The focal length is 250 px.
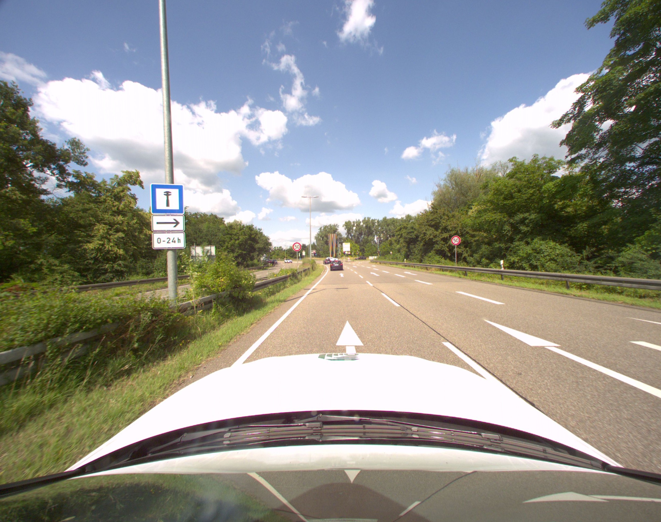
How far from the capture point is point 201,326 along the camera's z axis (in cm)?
499

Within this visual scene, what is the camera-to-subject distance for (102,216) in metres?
22.7

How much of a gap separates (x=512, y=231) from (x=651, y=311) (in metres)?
13.6

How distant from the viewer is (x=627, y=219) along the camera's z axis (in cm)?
1197

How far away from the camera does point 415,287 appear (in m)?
12.8

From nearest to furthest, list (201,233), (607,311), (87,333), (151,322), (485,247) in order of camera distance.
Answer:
(87,333) → (151,322) → (607,311) → (485,247) → (201,233)

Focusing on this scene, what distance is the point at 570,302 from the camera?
27.0 feet

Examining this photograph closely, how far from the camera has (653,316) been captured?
243 inches

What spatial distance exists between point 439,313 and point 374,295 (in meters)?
3.81

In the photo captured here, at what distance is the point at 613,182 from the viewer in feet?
52.8

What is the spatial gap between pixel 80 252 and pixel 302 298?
24182 millimetres

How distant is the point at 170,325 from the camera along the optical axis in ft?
13.6

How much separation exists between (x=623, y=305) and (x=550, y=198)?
41.3ft

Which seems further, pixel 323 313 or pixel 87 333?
pixel 323 313

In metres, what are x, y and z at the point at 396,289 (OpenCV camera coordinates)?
(3.09, 1.47, 12.44)

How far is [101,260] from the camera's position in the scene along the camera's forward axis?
22.1 metres

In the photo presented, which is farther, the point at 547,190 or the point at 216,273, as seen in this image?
the point at 547,190

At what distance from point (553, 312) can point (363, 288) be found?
771 centimetres

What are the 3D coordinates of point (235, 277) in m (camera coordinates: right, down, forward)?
(-2.73, 0.49, 6.79)

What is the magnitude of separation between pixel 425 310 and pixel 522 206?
15896 millimetres

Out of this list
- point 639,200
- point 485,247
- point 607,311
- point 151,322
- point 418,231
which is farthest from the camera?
point 418,231

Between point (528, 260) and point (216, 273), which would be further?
point (528, 260)

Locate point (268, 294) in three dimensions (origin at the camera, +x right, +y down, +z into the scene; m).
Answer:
(-2.72, 1.41, 10.04)
